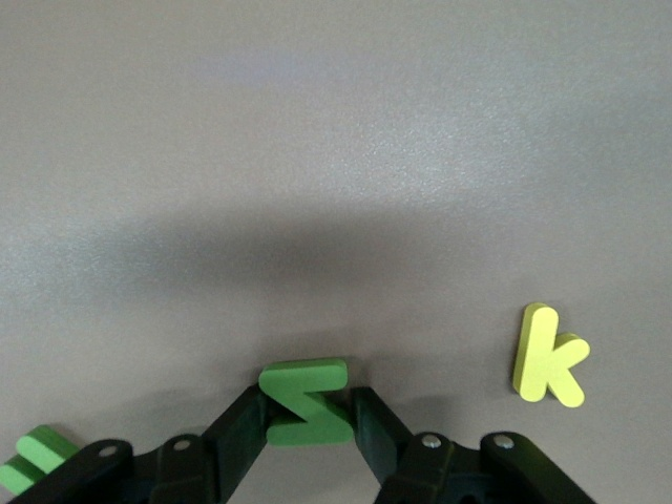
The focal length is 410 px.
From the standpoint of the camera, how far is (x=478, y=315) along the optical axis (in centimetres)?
14.3

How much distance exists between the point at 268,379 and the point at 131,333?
0.055 metres

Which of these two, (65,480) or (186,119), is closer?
(65,480)

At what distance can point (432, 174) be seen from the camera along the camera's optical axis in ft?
0.455

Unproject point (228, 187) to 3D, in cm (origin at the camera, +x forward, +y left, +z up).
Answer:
(14.3, 3.9, 2.3)

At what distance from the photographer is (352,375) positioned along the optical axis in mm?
148

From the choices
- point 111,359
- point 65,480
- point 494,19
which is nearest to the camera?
point 65,480

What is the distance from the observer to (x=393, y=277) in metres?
0.143

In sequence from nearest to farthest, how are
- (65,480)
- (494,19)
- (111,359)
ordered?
1. (65,480)
2. (494,19)
3. (111,359)

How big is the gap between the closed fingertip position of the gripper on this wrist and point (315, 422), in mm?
20

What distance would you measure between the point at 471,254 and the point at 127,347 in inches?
5.14

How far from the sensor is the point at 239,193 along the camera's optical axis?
14.3 cm

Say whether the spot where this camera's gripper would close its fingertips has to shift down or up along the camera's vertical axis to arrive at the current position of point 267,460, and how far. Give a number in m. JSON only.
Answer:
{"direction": "down", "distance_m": 0.019}

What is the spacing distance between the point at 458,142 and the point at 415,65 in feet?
0.096

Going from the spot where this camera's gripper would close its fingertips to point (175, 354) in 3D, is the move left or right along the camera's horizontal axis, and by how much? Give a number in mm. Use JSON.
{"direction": "left", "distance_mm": 50}

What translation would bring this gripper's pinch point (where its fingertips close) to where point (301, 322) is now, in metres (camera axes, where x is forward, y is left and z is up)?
(-0.017, 0.002, 0.035)

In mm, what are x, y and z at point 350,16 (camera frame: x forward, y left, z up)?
(134, -4, 79)

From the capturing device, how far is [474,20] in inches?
5.22

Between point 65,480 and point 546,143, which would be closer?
point 65,480

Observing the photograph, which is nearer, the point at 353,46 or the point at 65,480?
the point at 65,480

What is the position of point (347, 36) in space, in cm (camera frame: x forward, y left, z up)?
(13.5, -0.3, 7.3)

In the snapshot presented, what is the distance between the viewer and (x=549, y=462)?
9.6cm

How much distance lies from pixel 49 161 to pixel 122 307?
0.192ft

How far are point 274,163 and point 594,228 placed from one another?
0.368 ft

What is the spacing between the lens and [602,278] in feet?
0.457

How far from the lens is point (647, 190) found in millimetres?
135

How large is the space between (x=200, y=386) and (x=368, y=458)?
0.071m
